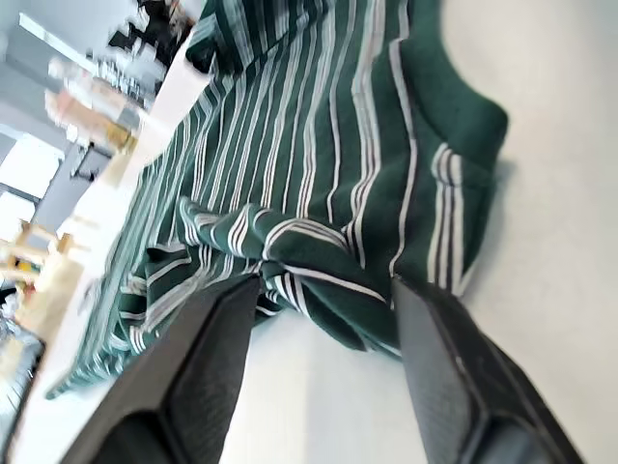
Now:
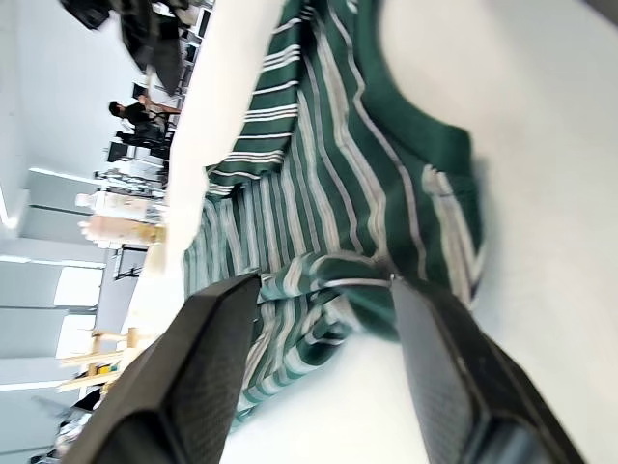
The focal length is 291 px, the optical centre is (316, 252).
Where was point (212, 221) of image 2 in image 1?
[186, 141]
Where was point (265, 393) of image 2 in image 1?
hidden
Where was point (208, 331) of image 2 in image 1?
on the gripper
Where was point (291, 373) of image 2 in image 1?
hidden
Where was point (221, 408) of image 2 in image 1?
on the gripper
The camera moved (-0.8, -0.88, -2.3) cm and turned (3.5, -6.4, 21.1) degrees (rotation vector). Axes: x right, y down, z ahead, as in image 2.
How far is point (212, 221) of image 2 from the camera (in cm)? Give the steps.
Match in image 1: (186, 141)
Lens distortion: small
Corrected for the turn = (186, 141) rotated by (-3.5, 6.4, -21.1) degrees = (199, 210)
Parallax in x = 199 - 212 = -13 px
Pixels from centre = 199 - 316 = -117 px
Depth = (focal length * move right - pixels from centre * move ahead) / parallax = (291 * (-0.8) - (-117) * (-2.3)) / (-13) = (-232.8 - 269.1) / (-13) = -501.9 / (-13) = 38.6 cm
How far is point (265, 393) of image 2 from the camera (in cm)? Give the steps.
Match in image 1: hidden, so can't triangulate
Depth by eye ~ 21.2 cm
